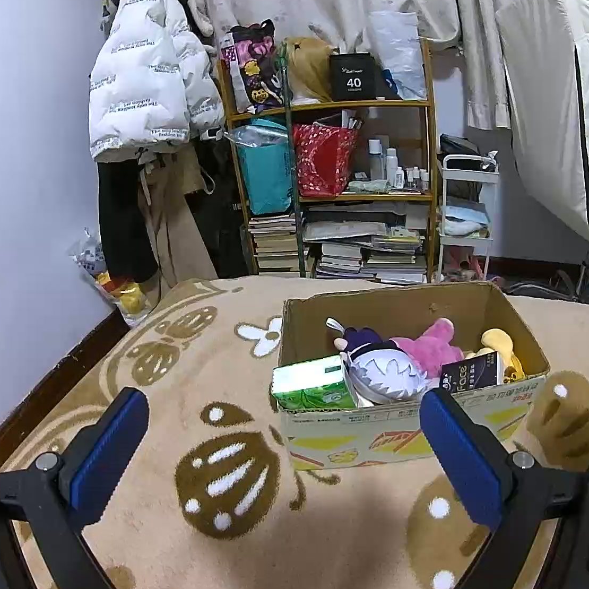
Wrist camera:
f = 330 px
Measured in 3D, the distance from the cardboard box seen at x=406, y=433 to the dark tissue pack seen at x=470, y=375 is eight centimetres.
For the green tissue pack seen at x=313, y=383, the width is four centimetres.
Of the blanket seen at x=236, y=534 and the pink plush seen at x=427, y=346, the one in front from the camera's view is the blanket.
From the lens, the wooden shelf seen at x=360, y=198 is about one hundred four centimetres away.
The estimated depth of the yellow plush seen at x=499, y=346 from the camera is twenty-seven centimetres.
